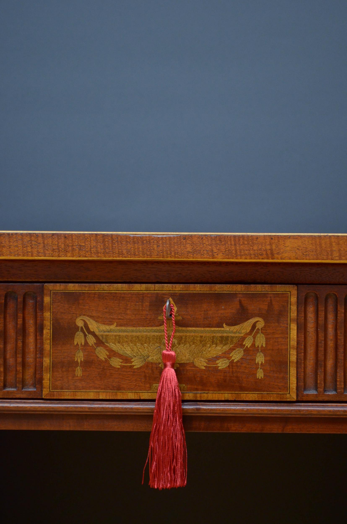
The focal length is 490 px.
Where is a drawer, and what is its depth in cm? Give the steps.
Location: (202, 342)
Opposite edges: (45, 340), (294, 342)
Size in the image = √((294 - 45)² + (342 - 340)²) = 249 px
Real size ≈ 18.7 cm
Depth = focal length · real size / size in the image = 490 · 18.7 / 249 = 36.8 cm
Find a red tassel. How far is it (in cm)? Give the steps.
Location: (167, 426)
Opposite edges: (167, 488), (172, 305)
Size in the image = √((172 - 167)² + (488 - 305)²) = 183 px
Real size ≈ 13.3 cm
Depth = focal length · real size / size in the image = 490 · 13.3 / 183 = 35.6 cm
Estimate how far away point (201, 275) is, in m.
0.367
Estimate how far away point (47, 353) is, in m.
0.365
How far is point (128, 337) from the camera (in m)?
0.365
